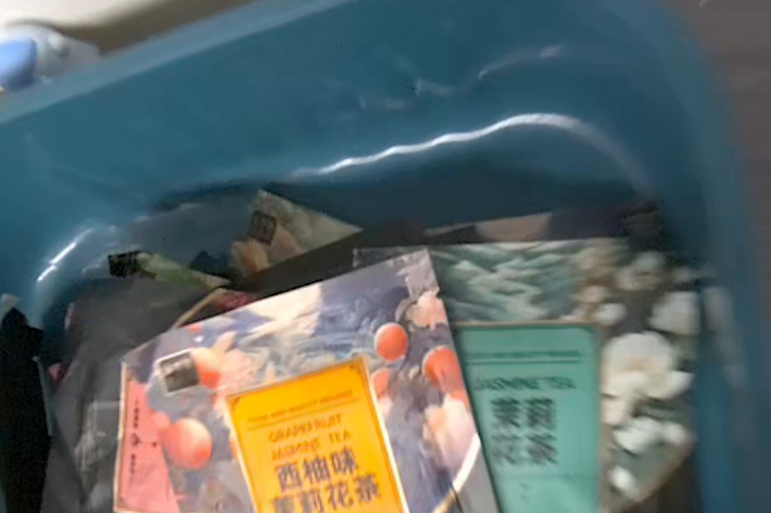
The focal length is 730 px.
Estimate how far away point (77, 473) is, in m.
0.192
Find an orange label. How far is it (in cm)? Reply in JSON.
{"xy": [329, 503], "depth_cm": 17.2}
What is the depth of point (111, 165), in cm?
20.3
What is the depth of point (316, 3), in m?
0.145
